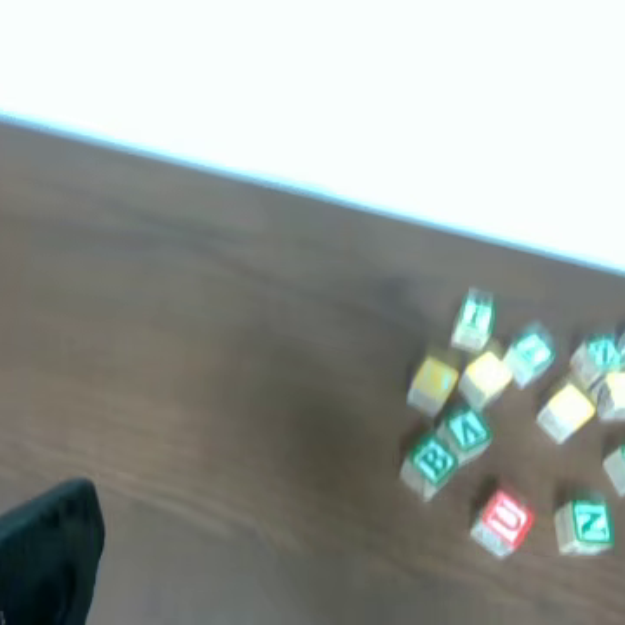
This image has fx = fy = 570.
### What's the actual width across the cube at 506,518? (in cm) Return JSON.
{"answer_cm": 3}

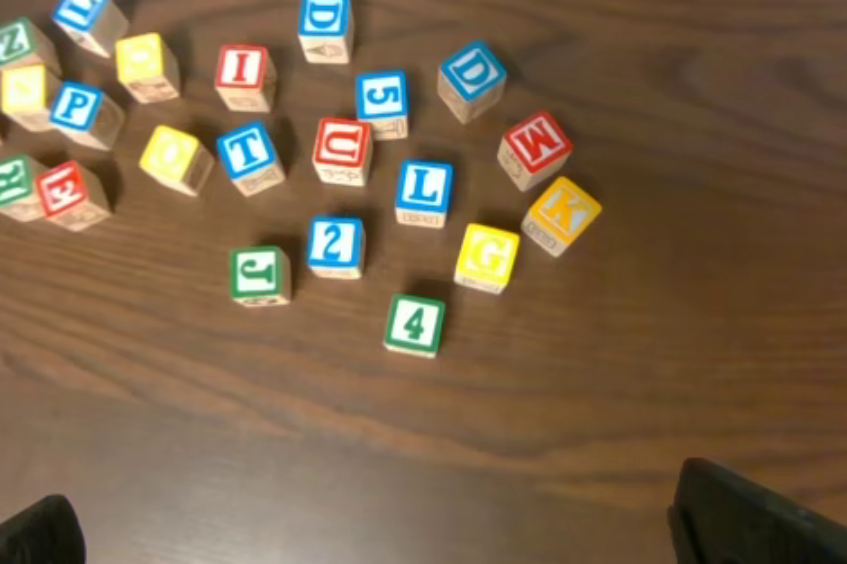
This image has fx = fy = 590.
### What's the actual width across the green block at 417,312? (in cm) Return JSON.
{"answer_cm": 3}

